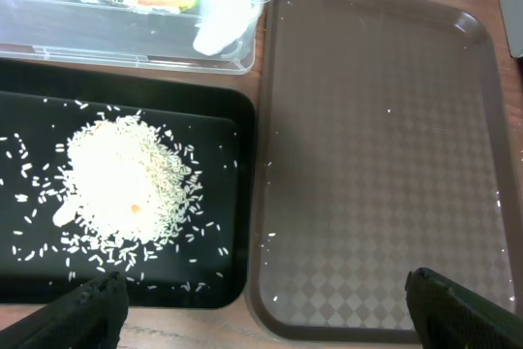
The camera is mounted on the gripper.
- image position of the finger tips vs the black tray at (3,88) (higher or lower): Lower.
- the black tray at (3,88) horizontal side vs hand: Left.
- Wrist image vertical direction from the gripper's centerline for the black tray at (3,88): Up.
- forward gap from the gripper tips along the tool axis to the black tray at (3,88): 8.6in.
